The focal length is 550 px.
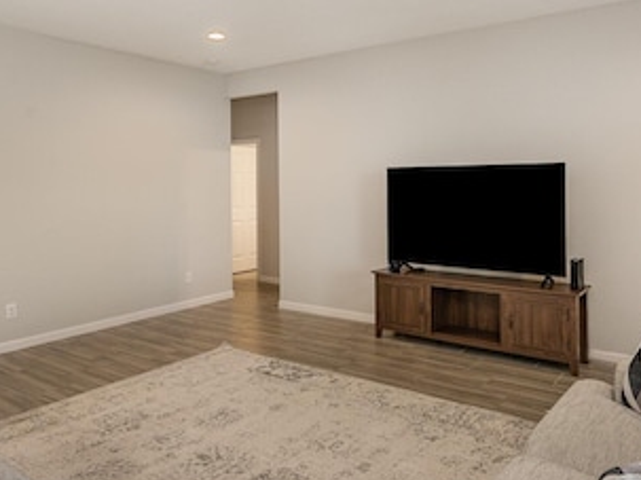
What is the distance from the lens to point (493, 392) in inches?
144

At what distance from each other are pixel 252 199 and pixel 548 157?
490 cm

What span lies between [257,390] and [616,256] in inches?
112

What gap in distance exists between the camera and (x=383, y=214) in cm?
530

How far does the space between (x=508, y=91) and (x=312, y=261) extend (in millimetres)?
2621

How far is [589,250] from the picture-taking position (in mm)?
4264

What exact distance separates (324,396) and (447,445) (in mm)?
917

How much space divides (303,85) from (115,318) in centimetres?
302

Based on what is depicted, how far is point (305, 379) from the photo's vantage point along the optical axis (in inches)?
154

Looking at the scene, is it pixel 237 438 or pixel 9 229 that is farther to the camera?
pixel 9 229

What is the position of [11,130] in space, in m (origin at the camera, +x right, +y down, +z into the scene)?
(-2.59, -0.95, 4.59)

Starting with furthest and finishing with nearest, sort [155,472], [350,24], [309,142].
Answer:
1. [309,142]
2. [350,24]
3. [155,472]

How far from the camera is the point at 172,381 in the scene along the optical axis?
3.89m

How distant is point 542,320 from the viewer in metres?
4.07

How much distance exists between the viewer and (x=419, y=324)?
186 inches

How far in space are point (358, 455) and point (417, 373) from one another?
4.22 feet

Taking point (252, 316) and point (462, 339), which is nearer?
point (462, 339)

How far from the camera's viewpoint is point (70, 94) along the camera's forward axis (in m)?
4.96

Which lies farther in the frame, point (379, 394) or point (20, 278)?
point (20, 278)

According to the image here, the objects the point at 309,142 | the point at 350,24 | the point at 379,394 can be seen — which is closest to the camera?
the point at 379,394

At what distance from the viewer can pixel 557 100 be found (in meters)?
4.25

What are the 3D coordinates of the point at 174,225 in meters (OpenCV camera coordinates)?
(-1.58, -0.20, 6.02)

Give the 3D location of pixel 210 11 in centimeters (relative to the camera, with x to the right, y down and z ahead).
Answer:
(-84, -178, 406)
